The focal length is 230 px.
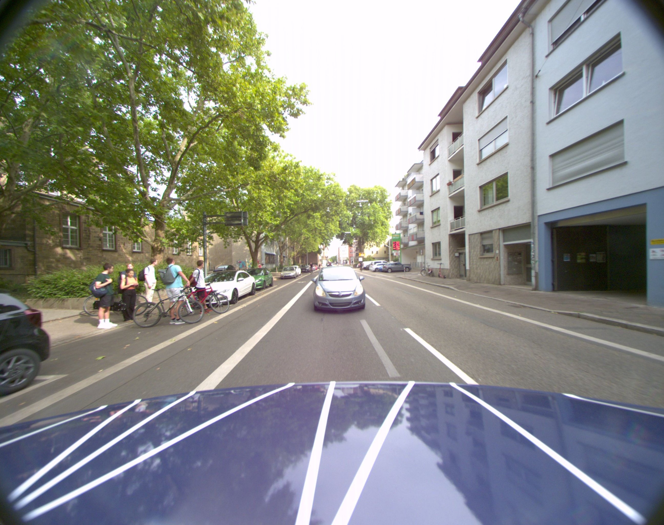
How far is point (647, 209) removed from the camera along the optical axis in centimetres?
678

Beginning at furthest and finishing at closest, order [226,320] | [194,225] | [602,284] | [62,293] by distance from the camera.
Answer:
[194,225] > [602,284] > [62,293] > [226,320]

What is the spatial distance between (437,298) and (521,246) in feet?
20.2

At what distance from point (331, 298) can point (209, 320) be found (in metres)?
4.04

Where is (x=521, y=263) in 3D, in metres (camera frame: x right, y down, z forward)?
(10.12, -0.11, 12.52)

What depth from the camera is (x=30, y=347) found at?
3.32 metres

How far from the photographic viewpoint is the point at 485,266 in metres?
13.9

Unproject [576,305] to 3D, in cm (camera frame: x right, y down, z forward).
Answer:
(844, 141, 811)

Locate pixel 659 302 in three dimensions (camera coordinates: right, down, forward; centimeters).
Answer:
(913, 104, 654)

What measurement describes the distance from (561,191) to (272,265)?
158 feet

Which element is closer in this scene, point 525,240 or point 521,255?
point 525,240

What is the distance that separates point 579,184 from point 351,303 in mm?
9476

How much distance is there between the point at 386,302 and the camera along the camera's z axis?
31.4ft

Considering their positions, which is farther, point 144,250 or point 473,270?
point 144,250

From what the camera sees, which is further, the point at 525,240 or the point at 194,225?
the point at 194,225

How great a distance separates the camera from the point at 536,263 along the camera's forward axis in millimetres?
10360

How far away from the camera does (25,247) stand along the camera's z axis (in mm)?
18067

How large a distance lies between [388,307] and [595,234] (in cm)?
962

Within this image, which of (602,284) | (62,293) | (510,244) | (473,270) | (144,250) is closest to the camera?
(62,293)

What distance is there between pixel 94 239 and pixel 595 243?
37.6 meters

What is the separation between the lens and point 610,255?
33.7 ft

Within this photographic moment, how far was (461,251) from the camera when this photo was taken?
1758 centimetres

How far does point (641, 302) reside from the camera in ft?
26.5
